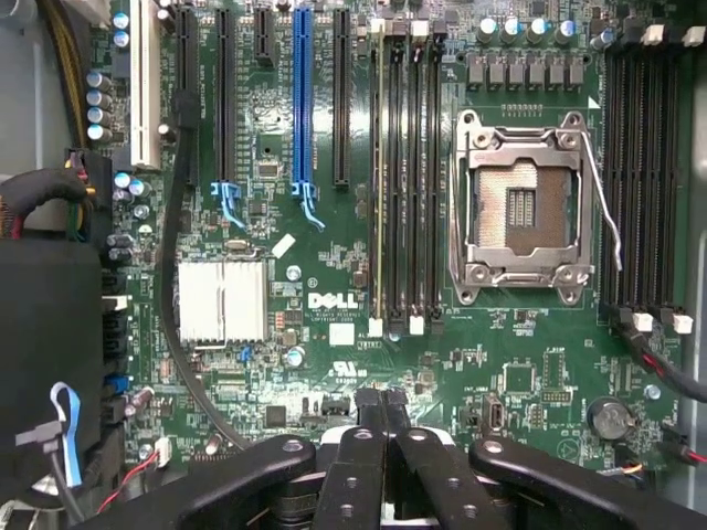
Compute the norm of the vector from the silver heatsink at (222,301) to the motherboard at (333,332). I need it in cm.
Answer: Just about 6.1 centimetres.
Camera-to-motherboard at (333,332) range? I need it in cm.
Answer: Estimated at 23.6 centimetres.
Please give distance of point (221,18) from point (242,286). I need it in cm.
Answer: ~13.9 centimetres
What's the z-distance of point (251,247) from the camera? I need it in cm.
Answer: 23.4 centimetres from the camera.
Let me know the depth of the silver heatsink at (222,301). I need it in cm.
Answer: Looks like 22.8 centimetres.
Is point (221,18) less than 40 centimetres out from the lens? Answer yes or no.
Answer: yes
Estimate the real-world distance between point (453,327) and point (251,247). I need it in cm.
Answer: Estimated: 11.7 centimetres.
